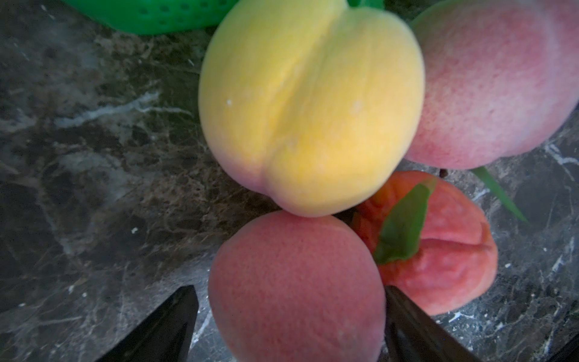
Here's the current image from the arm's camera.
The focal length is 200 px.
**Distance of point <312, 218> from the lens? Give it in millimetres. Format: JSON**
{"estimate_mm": 86}

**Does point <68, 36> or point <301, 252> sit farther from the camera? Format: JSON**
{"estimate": "point <68, 36>"}

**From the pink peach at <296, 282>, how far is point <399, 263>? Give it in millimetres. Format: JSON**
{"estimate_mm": 54}

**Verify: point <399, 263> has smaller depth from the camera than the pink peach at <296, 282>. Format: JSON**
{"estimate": false}

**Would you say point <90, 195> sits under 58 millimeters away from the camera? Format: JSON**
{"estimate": false}

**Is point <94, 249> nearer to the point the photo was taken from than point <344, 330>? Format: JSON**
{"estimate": false}

